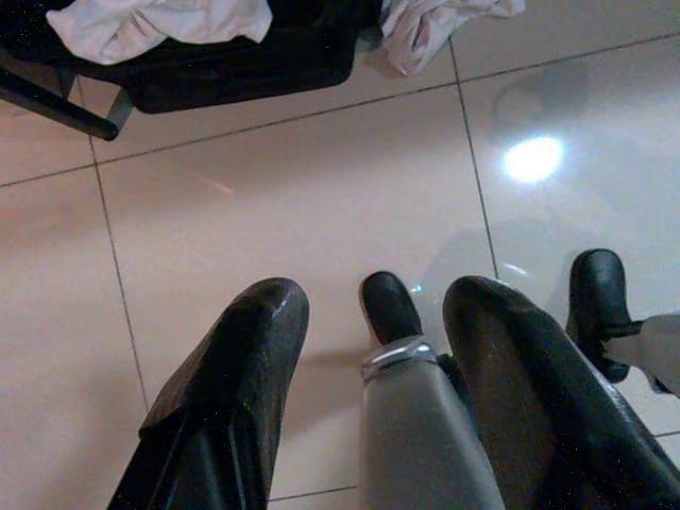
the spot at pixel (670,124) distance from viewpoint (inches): 24
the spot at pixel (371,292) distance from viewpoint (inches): 25
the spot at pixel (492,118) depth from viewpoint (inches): 25
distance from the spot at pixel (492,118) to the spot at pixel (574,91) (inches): 5
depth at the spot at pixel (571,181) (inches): 25
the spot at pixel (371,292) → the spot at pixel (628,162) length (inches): 17
